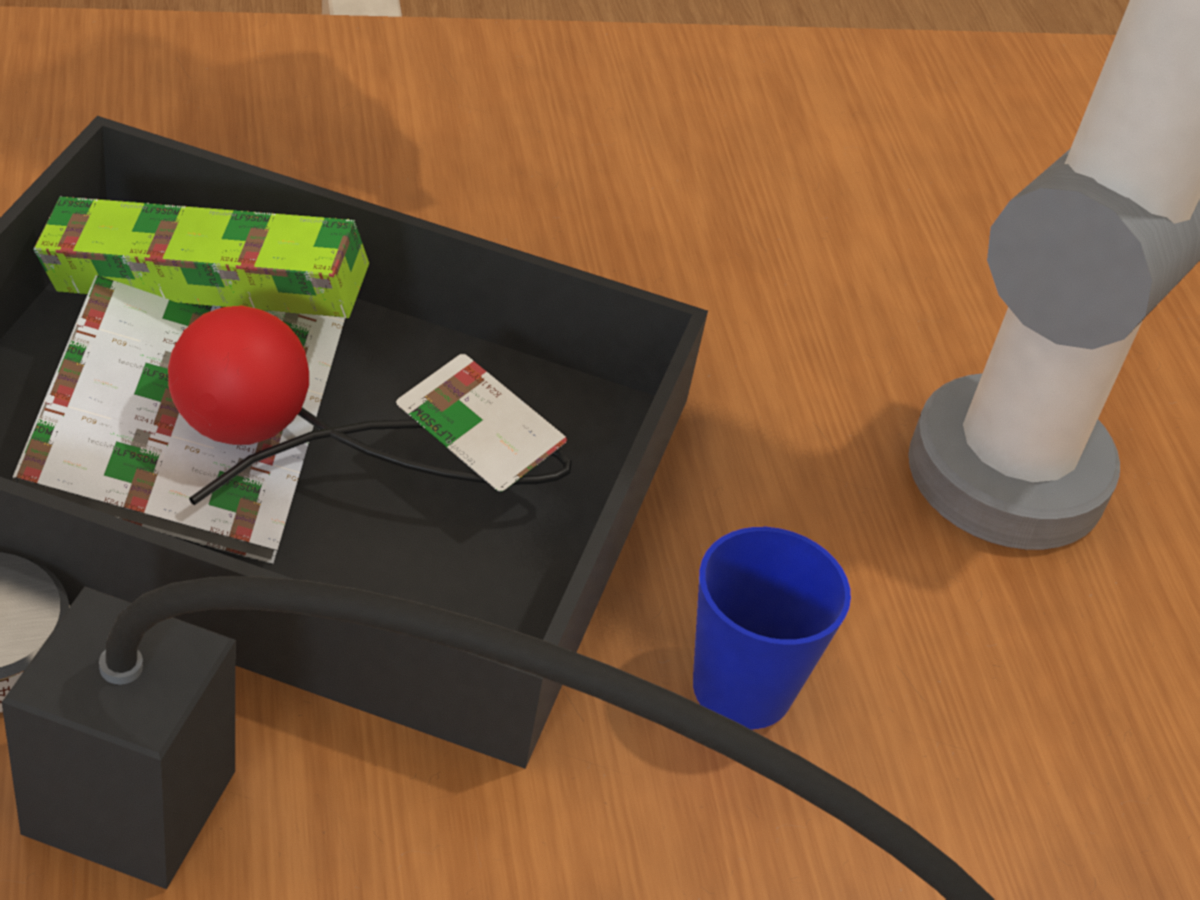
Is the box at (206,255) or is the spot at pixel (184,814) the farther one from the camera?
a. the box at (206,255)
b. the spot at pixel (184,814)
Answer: a
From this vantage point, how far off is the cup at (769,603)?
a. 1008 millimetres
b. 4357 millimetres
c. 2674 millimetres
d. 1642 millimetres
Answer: a
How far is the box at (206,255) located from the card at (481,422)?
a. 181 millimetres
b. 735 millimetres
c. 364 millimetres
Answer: a
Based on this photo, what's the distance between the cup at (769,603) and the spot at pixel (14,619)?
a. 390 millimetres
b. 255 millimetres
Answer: a
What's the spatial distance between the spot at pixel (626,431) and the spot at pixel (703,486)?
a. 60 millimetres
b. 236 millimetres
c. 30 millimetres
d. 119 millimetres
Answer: a
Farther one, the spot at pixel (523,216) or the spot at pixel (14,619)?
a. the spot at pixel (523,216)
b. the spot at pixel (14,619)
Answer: a
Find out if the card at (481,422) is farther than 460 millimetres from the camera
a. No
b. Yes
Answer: b
